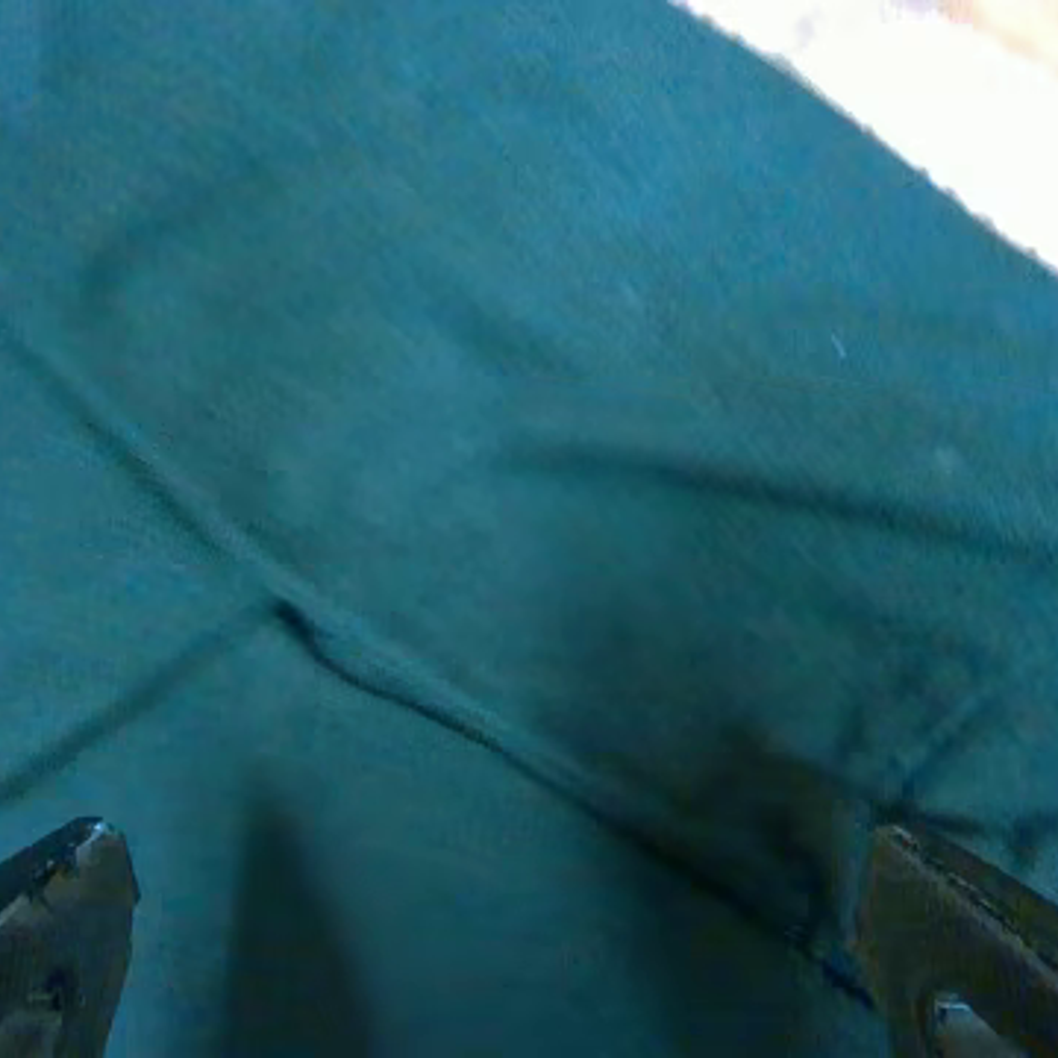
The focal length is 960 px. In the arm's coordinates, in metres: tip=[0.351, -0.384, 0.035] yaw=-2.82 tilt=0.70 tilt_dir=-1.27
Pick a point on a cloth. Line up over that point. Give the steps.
Cloth: pixel (330, 439)
Going straight down, the gripper lands at: (491, 856)
Offset right in the picture: about -0.022 m
Offset up in the picture: about 0.054 m
Picture right, in the arm's axes = (cos(yaw), sin(yaw)) = (cos(-2.82), sin(-2.82)) = (-0.949, -0.316)
Picture up, in the arm's axes = (-sin(yaw), cos(yaw)) = (0.316, -0.949)
Move = offset right * picture right + offset up * picture up = -0.022 * (-0.949, -0.316) + 0.054 * (0.316, -0.949) = (0.038, -0.044) m
New position = tip + move = (0.351, -0.384) + (0.038, -0.044) = (0.389, -0.428) m
Length of the move = sqrt(0.038^2 + (-0.044)^2) = 0.058 m
Lined up before moving (within 0.02 m)? 0.058 >= 0.02, so no
